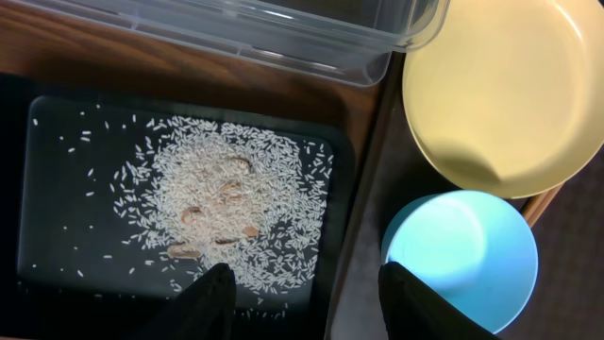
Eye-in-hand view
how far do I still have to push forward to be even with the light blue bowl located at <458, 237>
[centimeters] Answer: 14.7 cm
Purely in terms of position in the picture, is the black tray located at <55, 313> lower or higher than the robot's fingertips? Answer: lower
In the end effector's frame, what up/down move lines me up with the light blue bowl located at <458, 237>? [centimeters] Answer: down 10.1 cm
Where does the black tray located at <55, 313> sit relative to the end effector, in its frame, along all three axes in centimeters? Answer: left 20.7 cm, down 14.6 cm, forward 10.4 cm
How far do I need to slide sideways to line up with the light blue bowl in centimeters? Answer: right 13.7 cm
